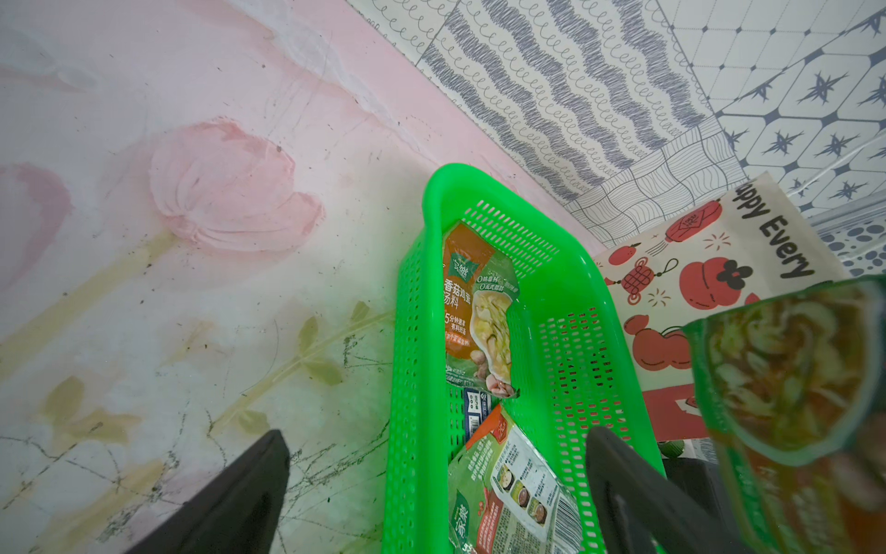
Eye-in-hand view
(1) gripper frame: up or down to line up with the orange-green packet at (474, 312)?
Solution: The gripper should go down.
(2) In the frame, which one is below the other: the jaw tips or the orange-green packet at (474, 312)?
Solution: The jaw tips appear below the orange-green packet at (474, 312) in the frame.
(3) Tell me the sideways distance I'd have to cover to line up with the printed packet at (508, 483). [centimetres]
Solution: About 6 centimetres right, I think.
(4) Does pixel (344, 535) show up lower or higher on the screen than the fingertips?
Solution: In the picture, pixel (344, 535) appears lower than the fingertips.
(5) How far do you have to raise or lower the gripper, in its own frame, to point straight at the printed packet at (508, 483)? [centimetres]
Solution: Move 20 centimetres down.
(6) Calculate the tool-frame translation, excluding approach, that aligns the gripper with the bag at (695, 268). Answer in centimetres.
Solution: Move 27 centimetres right and 6 centimetres down.
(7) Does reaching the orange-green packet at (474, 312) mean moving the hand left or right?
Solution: Hmm, right.
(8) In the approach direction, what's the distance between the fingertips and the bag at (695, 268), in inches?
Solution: Roughly 9 inches.
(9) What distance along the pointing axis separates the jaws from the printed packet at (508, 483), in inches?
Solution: Still 4 inches.
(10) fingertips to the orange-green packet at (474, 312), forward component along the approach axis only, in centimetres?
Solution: Approx. 20 centimetres.
